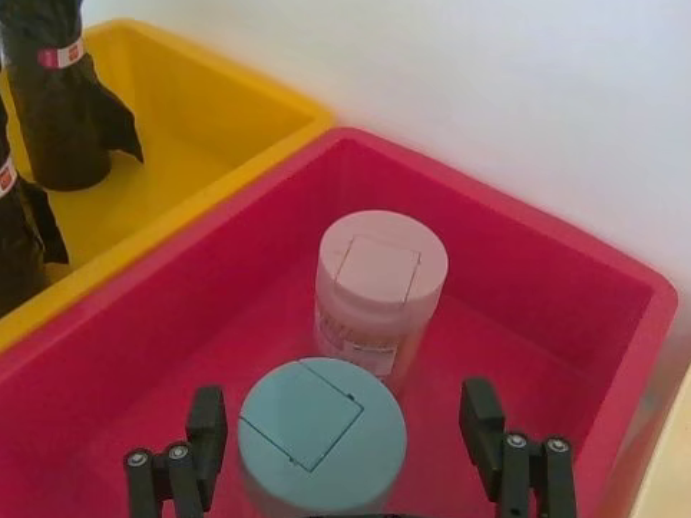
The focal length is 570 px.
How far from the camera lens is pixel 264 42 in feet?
1.07

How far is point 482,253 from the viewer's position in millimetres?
282

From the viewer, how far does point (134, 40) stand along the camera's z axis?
0.36 metres

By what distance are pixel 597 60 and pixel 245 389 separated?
204 millimetres

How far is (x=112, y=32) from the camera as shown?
1.174 feet

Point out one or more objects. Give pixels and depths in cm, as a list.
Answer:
- blue-lidded jar [323,438]: 15.8 cm

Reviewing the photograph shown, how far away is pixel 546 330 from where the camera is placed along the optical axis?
282 millimetres

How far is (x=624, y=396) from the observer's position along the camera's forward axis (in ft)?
0.65

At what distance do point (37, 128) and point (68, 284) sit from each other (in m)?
0.15

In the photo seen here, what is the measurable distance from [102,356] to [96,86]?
6.87 inches

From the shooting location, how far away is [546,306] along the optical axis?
275mm

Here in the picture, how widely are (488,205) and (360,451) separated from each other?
0.15 metres

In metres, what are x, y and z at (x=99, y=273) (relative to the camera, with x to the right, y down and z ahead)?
(-0.093, 0.006, 0.209)

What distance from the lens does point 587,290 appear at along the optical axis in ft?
0.85

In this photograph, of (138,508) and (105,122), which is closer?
(138,508)

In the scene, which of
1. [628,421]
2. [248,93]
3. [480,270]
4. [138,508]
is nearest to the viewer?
[138,508]

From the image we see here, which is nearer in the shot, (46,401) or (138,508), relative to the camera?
(138,508)

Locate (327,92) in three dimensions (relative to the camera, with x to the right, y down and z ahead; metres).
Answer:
(-0.010, -0.093, 0.318)
